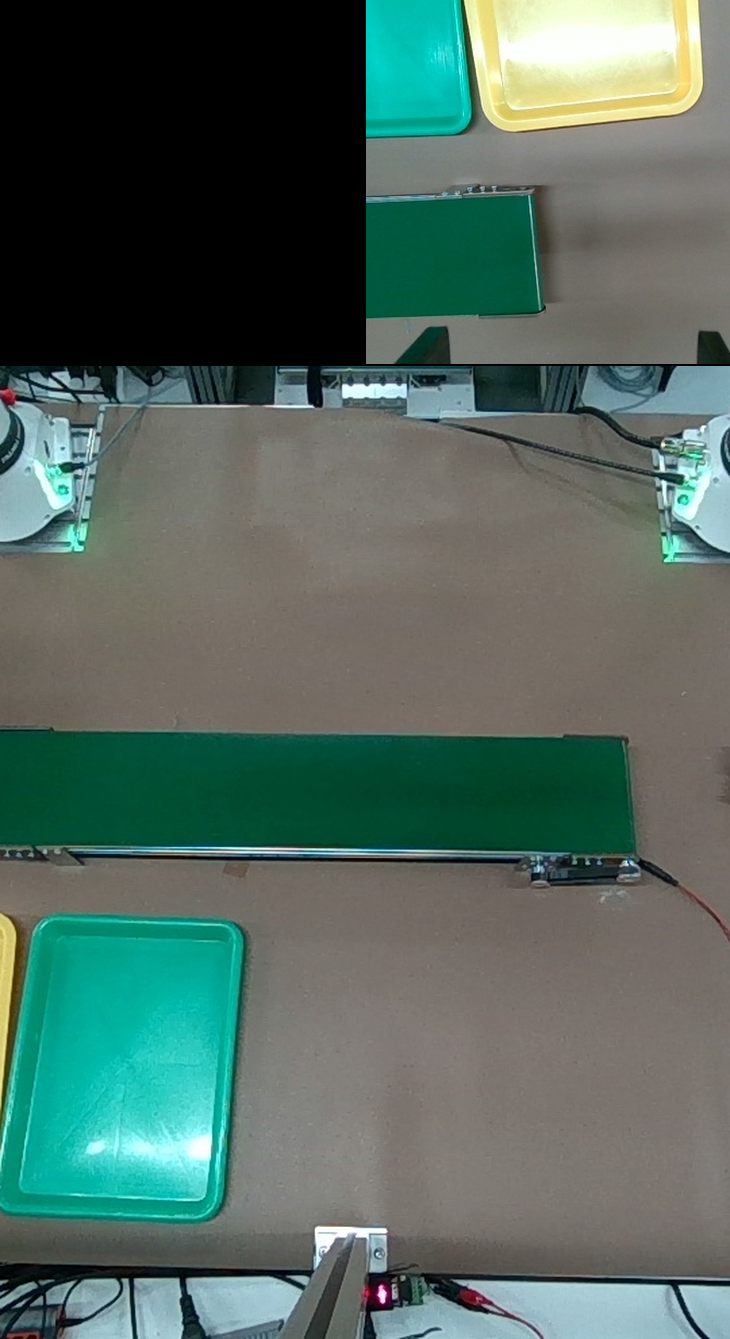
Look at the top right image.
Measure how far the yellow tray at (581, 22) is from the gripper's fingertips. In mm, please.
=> about 431 mm
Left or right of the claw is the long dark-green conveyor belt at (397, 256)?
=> left
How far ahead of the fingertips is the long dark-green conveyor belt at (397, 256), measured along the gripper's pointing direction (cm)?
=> about 33.9 cm
